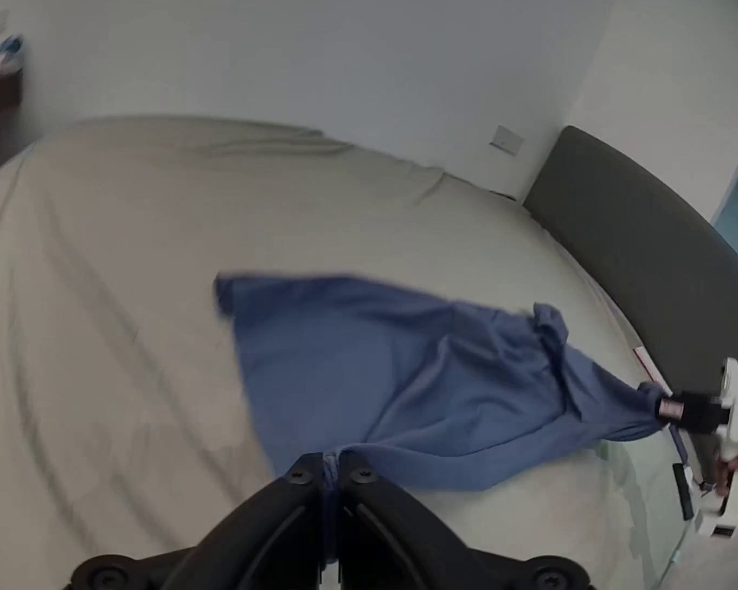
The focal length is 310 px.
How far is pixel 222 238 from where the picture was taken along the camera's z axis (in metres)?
0.404

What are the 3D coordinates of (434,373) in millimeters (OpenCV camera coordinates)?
(75, 86, 334)

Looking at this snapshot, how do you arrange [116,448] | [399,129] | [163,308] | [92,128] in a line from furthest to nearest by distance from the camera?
[399,129] > [92,128] > [163,308] > [116,448]

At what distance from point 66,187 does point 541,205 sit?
1.690m

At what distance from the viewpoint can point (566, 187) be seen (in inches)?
46.49

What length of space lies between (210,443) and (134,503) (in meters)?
0.080

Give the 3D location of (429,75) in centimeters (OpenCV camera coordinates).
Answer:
(25.0, -82.2, 96.7)

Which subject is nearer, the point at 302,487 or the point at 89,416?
the point at 302,487

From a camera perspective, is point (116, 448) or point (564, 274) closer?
point (116, 448)

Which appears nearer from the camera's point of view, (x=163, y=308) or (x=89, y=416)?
(x=89, y=416)

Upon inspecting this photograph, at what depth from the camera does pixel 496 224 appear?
3.131 ft

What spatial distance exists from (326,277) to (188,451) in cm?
26.4

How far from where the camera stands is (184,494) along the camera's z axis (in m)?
0.164

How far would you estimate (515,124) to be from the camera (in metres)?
1.170

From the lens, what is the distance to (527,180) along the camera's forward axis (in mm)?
1396

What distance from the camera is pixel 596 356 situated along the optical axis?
1.940ft

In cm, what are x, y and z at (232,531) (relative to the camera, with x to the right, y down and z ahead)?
(-3.0, 5.5, 5.2)

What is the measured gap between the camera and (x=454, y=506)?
0.791 feet

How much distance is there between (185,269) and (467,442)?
37.9cm

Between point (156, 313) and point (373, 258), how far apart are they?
33.5 centimetres

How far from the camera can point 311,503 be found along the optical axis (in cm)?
7.1

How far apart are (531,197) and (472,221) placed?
0.773 metres

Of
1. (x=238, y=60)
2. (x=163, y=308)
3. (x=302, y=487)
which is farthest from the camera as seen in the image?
(x=238, y=60)
